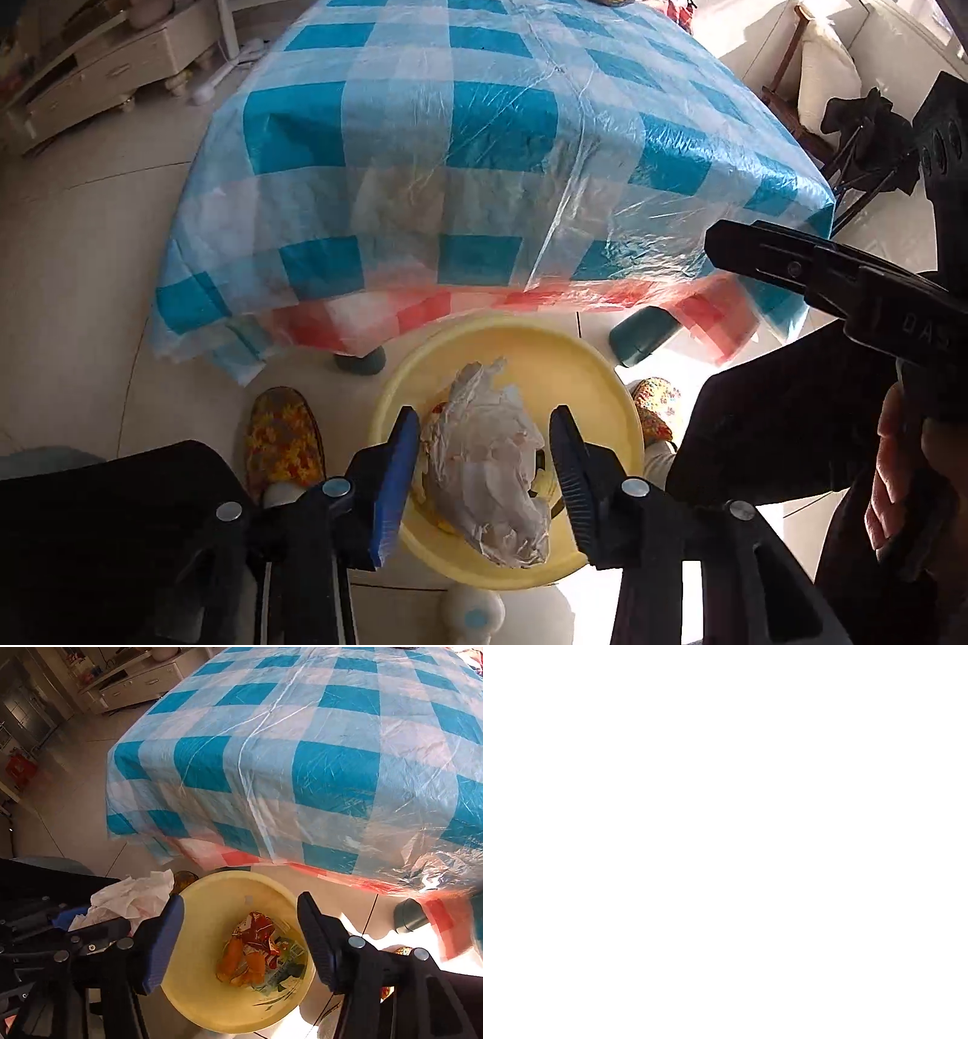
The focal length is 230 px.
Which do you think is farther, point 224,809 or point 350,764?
point 224,809

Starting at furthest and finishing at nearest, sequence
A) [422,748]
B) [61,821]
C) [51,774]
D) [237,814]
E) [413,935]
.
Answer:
1. [51,774]
2. [61,821]
3. [413,935]
4. [237,814]
5. [422,748]

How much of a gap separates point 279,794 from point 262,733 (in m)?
0.049

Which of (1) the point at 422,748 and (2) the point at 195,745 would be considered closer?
(1) the point at 422,748

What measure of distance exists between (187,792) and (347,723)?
0.159 meters

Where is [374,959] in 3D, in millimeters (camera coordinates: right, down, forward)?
(45, 40, 62)

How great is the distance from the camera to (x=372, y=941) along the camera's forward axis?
0.411 m

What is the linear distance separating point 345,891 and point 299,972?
0.213 metres

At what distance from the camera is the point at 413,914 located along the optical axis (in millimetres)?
335

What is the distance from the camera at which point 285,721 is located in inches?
6.34

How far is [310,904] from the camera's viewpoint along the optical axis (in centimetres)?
9.8

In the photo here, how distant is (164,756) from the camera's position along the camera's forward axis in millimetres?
195

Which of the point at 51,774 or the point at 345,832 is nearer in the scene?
the point at 345,832

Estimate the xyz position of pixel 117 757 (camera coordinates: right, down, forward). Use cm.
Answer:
(-14.8, -10.2, 23.4)

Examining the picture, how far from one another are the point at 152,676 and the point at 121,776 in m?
1.384

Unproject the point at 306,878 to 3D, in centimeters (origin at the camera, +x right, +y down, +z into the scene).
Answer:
(15.2, 8.3, 52.6)

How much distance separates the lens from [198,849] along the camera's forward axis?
0.361m

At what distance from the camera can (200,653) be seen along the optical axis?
104.7 centimetres

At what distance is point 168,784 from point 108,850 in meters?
0.727

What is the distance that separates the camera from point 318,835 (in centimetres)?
18.8

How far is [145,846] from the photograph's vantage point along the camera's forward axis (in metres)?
0.476

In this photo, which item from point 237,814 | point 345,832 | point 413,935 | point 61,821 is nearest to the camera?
point 345,832

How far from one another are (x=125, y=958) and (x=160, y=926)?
2.2 cm
